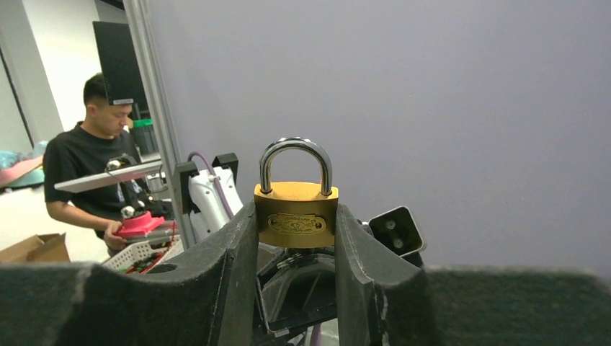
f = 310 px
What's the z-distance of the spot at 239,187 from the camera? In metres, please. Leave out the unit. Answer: 0.757
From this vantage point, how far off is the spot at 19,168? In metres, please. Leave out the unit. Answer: 2.278
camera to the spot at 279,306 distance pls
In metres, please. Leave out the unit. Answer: 0.192
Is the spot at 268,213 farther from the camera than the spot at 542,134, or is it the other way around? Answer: spot at 542,134
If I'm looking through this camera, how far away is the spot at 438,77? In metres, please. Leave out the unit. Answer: 0.638
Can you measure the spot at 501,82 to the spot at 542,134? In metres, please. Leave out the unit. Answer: 0.139
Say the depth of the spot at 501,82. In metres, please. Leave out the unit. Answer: 0.625
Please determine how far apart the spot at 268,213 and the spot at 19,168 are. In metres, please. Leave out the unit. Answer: 3.025
